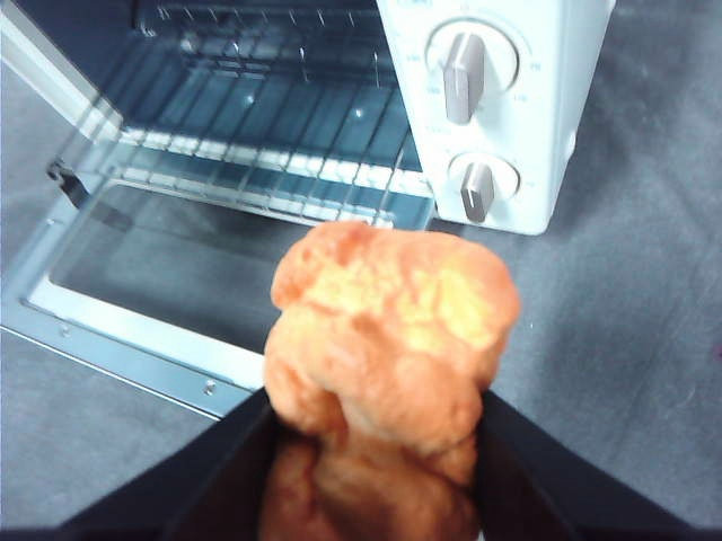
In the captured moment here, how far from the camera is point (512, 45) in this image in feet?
0.612

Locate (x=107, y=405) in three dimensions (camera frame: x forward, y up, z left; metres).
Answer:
(0.347, -0.092, 0.178)

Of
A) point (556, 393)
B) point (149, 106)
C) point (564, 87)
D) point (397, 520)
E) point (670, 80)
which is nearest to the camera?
point (397, 520)

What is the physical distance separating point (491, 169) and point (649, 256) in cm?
12.2

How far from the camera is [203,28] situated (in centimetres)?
41.2

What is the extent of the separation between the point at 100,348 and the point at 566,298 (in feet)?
1.043

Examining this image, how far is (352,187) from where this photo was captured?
1.089 feet

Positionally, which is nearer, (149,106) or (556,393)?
(556,393)

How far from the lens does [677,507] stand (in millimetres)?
242

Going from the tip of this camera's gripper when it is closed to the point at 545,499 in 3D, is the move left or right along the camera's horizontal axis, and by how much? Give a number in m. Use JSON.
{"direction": "right", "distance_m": 0.024}

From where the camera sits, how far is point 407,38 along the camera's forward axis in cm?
20.2

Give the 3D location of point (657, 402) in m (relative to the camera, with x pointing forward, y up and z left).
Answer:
(0.265, -0.070, -0.149)

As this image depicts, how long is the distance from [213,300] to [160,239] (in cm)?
8.2

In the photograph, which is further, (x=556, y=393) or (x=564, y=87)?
(x=556, y=393)

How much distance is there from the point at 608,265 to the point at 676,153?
92mm

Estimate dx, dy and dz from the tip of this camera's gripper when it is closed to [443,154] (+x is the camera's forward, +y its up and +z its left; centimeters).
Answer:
(13.7, 8.8, -3.7)

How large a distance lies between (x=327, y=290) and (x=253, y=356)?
9.86 inches

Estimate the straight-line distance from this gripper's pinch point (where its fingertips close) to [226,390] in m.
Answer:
0.231

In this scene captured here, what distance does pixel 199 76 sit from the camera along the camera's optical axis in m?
0.439

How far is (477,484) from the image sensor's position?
103mm

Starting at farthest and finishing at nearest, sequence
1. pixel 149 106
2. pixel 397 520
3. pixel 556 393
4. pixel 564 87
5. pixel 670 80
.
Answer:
pixel 149 106 > pixel 670 80 > pixel 556 393 > pixel 564 87 > pixel 397 520

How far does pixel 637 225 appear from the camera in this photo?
1.022ft

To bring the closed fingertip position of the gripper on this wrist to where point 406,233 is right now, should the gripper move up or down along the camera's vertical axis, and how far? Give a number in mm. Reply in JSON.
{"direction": "up", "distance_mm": 37}

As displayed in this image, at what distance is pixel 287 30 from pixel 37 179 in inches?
11.07

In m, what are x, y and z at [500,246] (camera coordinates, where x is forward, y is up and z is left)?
(0.329, 0.015, -0.084)

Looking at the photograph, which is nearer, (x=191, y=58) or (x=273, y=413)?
(x=273, y=413)

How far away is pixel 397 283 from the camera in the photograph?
0.095 m
